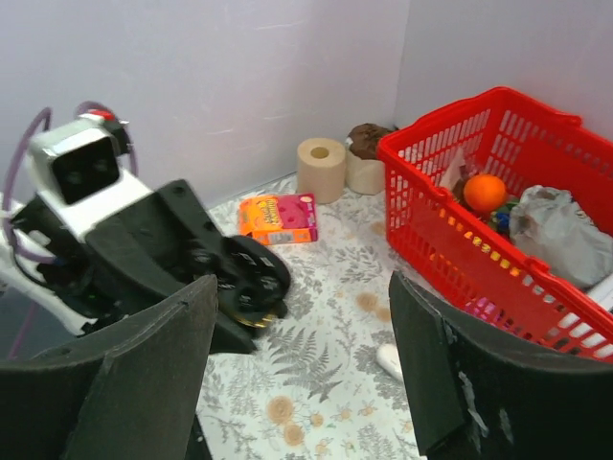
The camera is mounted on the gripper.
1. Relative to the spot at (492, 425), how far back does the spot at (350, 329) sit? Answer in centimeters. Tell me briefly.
58.6 cm farther.
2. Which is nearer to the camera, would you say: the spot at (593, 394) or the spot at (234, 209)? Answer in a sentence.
The spot at (593, 394) sits closer.
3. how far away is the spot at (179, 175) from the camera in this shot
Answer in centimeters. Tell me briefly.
Roughly 82.6 cm from the viewpoint.
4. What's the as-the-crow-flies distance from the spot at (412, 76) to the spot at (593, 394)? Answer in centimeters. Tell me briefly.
About 98.1 cm.
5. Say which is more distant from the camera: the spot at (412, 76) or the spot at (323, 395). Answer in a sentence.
I'd go with the spot at (412, 76).
